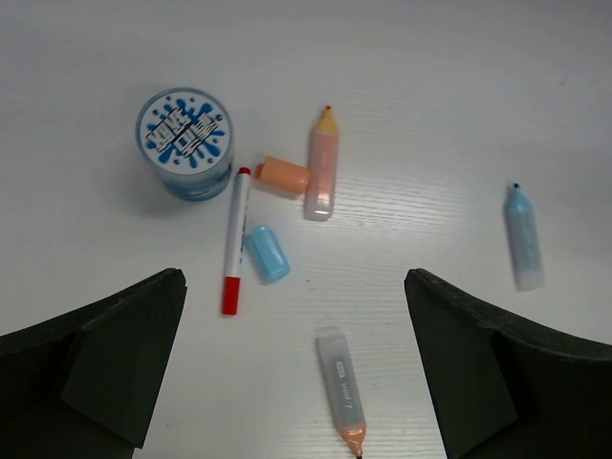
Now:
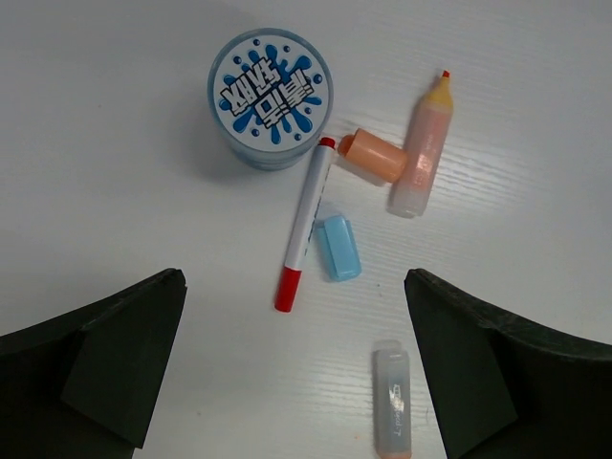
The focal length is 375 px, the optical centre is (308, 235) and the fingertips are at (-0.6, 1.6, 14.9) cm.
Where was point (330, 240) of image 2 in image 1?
[259, 248]
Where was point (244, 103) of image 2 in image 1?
[165, 142]
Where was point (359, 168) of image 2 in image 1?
[272, 187]
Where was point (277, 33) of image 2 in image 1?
[184, 90]
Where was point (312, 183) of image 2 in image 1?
[236, 205]
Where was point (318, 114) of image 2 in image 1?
[224, 142]
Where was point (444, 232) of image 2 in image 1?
[353, 229]
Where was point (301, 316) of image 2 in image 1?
[246, 317]
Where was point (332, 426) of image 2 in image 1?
[292, 413]
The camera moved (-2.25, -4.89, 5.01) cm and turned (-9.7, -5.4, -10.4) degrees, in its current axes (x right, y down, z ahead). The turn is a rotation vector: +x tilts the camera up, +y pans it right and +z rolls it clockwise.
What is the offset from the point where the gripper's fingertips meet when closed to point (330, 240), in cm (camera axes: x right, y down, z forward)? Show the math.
In image 1: (259, 248)
Lens distortion: small
Corrected for the turn = (259, 248) rotated by (9.7, 5.4, 10.4) degrees = (298, 179)
Parallax in y = 179 − 240 = -61 px
Pixels from centre = 179 − 235 = -56 px
Depth = (focal length × move down − pixels from centre × move ahead) ÷ parallax = (375 × (-4.89) − (-56) × 5.01) ÷ (-61) = (-1833.75 − (-280.56)) ÷ (-61) = -1553.19 ÷ (-61) = 25.5 cm
Right of the camera = (x − centre x) × depth ÷ focal length = (330 − 308) × 25.5 ÷ 375 = 1.5 cm
Down from the camera = (y − centre y) × depth ÷ focal length = (240 − 235) × 25.5 ÷ 375 = 0.3 cm
Offset = (right, down, depth) − fingertips = (1.5, 0.3, 25.5) − (-0.6, 1.6, 14.9) = (2.1, -1.3, 10.6) cm
If I closed now, would that point be between the fingertips? no
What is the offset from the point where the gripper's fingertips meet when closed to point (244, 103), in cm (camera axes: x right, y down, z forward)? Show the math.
In image 1: (165, 142)
Lens distortion: small
Corrected for the turn = (165, 142) rotated by (9.7, 5.4, 10.4) degrees = (222, 53)
Parallax in y = 53 − 103 = -50 px
Pixels from centre = 53 − 235 = -182 px
Depth = (focal length × move down − pixels from centre × move ahead) ÷ parallax = (375 × (-4.89) − (-182) × 5.01) ÷ (-50) = (-1833.75 − (-911.82)) ÷ (-50) = -921.93 ÷ (-50) = 18.4 cm
Right of the camera = (x − centre x) × depth ÷ focal length = (244 − 308) × 18.4 ÷ 375 = -3.1 cm
Down from the camera = (y − centre y) × depth ÷ focal length = (103 − 235) × 18.4 ÷ 375 = -6.5 cm
Offset = (right, down, depth) − fingertips = (-3.1, -6.5, 18.4) − (-0.6, 1.6, 14.9) = (-2.5, -8.1, 3.5) cm
If I closed now, would that point be between the fingertips? no
